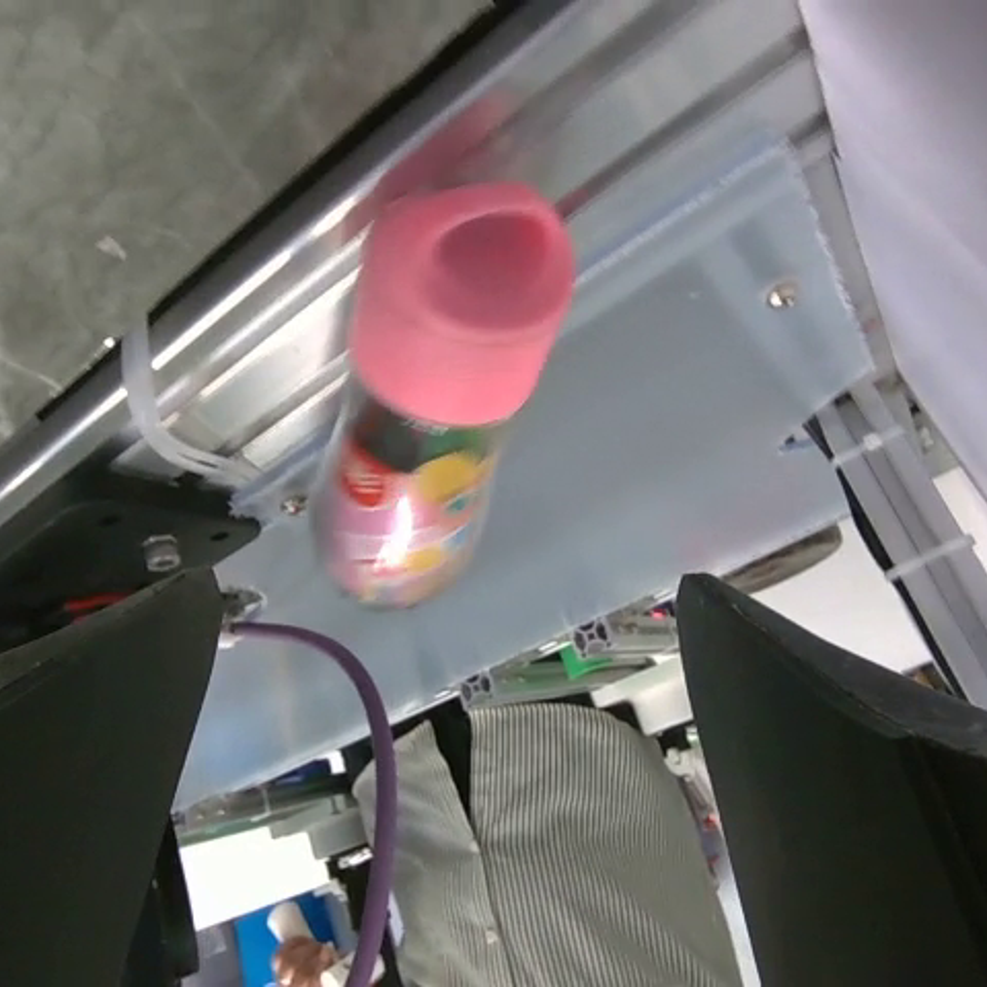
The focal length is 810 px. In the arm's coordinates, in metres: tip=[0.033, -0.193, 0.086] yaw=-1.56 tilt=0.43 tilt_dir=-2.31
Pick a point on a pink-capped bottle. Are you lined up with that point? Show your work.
Pink-capped bottle: at (426, 391)
Going straight down, the gripper lands at: (368, 359)
Gap right in the image ≈ 0.009 m
Gap up in the image ≈ -0.002 m
Image right, in the arm's axes = (cos(yaw), sin(yaw)) = (cos(-1.56), sin(-1.56)) = (0.011, -1.000)
Image up, in the arm's axes = (-sin(yaw), cos(yaw)) = (1.000, 0.011)
Move = gap right × image right + gap up × image up = 0.009 × (0.011, -1.000) + (-0.002) × (1.000, 0.011) = (-0.002, -0.009) m
Goal = tip + move = (0.033, -0.193) + (-0.002, -0.009) = (0.031, -0.202) m
Length of the move = √((-0.002)² + (-0.009)²) = 0.009 m
Lined up (within 0.02 m)? 0.009 < 0.02, so yes
